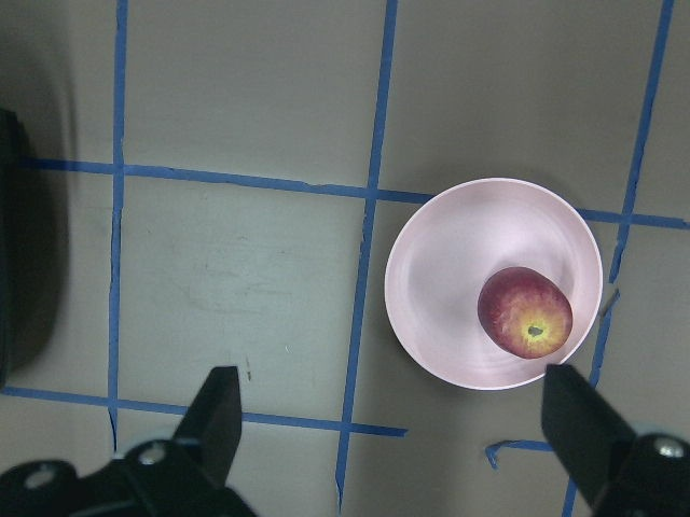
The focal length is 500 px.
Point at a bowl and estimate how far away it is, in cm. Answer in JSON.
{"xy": [482, 226], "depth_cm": 47.0}
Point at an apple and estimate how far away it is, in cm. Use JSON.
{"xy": [523, 309], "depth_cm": 41.4}
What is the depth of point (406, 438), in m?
0.512
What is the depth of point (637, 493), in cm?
8.2
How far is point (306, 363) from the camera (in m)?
0.500
